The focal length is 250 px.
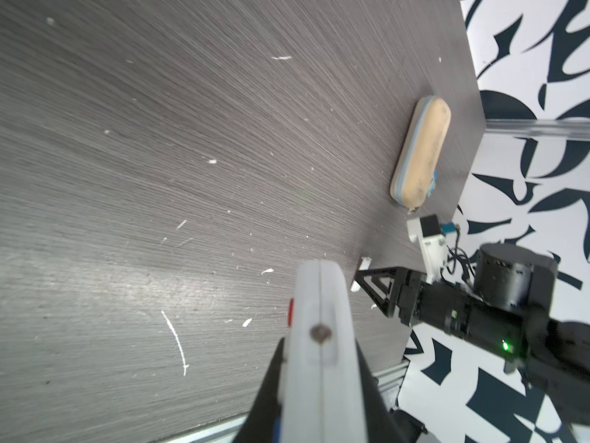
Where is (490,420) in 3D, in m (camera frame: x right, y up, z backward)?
(0.486, -0.462, -0.590)

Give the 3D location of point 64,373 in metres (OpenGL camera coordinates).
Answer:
(-0.170, -0.105, -0.205)

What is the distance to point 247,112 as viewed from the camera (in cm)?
23.3

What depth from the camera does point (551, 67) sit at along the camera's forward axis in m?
0.489

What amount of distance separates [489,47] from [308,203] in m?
0.579

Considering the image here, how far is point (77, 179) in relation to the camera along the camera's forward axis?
177 mm

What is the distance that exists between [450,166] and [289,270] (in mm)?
510

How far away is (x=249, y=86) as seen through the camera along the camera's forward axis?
0.227m

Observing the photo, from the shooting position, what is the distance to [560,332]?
24.0cm

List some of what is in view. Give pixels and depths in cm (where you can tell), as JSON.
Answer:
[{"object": "beige oblong case", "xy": [422, 150], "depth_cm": 38.9}, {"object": "remote control", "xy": [320, 329]}]

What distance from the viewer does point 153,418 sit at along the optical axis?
260mm

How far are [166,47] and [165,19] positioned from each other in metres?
0.016

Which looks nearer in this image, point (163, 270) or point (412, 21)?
point (163, 270)

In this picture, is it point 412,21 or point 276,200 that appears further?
point 412,21

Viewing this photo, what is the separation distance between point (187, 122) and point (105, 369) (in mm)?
201

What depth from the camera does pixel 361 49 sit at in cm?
30.0

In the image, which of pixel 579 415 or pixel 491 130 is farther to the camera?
pixel 491 130

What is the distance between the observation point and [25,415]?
197 millimetres
